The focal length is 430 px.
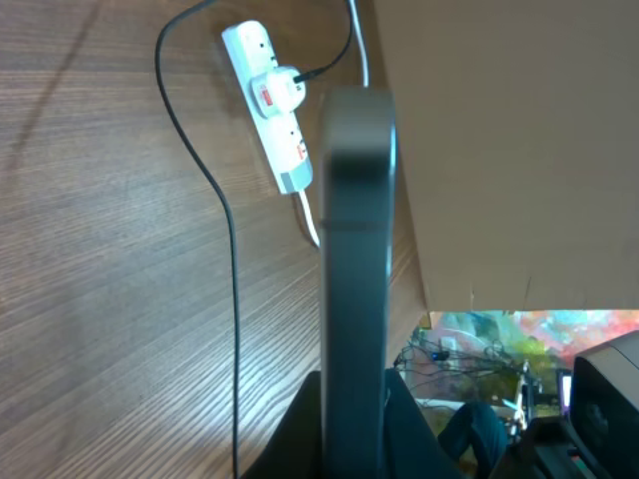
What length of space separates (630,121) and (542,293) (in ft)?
1.195

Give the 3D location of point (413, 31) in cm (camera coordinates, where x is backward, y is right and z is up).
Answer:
(-80.9, 17.9, 39.7)

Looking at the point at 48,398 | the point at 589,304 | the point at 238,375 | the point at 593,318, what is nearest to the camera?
the point at 48,398

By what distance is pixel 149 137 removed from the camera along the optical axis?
413 mm

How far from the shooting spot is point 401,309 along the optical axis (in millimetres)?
874

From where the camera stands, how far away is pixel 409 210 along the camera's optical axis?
0.932m

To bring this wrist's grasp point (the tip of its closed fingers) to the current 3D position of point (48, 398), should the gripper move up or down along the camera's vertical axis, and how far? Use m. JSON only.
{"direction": "down", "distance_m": 0.083}

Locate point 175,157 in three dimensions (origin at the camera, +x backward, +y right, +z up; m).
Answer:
(-0.436, -0.141, 0.080)

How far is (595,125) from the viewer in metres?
0.703

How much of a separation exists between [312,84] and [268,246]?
0.265 meters

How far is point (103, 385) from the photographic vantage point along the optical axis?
364mm

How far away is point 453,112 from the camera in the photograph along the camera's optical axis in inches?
32.28

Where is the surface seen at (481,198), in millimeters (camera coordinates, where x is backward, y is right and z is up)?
(-851, 328, 82)

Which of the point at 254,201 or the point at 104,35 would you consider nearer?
the point at 104,35

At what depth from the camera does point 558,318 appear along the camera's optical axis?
2.188 metres

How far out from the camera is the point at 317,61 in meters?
0.664

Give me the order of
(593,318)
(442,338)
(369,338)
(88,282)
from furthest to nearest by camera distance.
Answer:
(442,338), (593,318), (88,282), (369,338)

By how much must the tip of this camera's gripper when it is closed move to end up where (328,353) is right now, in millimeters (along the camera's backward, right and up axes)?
(32, -5, 17)

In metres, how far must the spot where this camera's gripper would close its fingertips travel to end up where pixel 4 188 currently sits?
0.323

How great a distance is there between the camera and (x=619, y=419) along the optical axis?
0.388 feet

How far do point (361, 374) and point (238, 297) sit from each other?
1.470 feet

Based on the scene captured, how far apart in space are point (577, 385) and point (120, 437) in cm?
36.7

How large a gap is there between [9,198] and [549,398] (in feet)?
7.875

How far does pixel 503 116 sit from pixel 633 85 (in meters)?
0.205

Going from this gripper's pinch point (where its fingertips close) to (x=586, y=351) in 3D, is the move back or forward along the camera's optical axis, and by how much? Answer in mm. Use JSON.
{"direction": "forward", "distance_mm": 31}

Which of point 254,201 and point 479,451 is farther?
point 479,451
